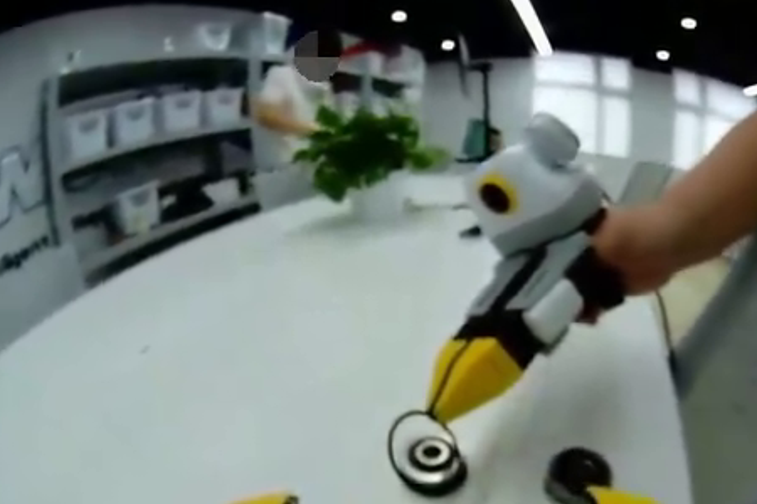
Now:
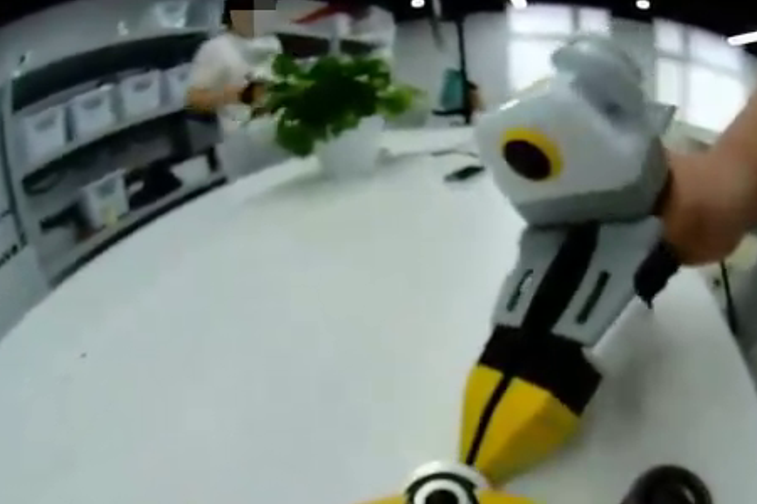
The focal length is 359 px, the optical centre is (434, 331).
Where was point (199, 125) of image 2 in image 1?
[233, 148]
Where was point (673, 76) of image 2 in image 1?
[689, 126]
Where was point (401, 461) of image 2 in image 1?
[409, 434]
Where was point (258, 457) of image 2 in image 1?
[311, 428]
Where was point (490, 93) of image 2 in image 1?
[512, 140]
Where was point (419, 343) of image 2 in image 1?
[427, 364]
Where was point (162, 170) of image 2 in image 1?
[195, 188]
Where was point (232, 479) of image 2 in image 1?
[292, 441]
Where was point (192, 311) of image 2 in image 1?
[248, 326]
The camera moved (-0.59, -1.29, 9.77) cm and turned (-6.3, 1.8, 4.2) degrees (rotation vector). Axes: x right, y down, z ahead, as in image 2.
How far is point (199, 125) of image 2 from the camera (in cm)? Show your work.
In image 1: (233, 148)
Lens distortion: too large to triangulate
Depth by eye ≈ 190.7 cm
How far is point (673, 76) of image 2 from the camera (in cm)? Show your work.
In image 1: (689, 126)
Lens distortion: too large to triangulate
Depth by eye ≈ 271.2 cm
